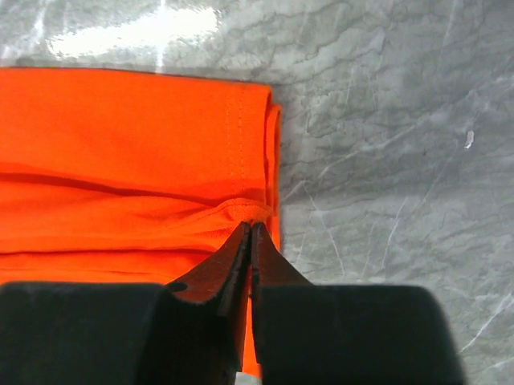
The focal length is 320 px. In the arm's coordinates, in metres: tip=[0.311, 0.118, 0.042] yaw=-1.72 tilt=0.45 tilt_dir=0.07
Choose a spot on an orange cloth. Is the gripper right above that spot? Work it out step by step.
Orange cloth: pixel (132, 172)
Spot straight below the gripper: (257, 211)
Gap right in the image ≈ -0.068 m
Gap up in the image ≈ 0.017 m
Image right, in the arm's axes = (cos(yaw), sin(yaw)) = (cos(-1.72), sin(-1.72)) = (-0.149, -0.989)
Image up, in the arm's axes = (-sin(yaw), cos(yaw)) = (0.989, -0.149)
Move = gap right × image right + gap up × image up = -0.068 × (-0.149, -0.989) + 0.017 × (0.989, -0.149) = (0.027, 0.065) m
New position = tip + move = (0.311, 0.118) + (0.027, 0.065) = (0.338, 0.183) m
Distance to move = √(0.027² + 0.065²) = 0.070 m
Lined up (within 0.02 m)? 0.070 ≥ 0.02, so no
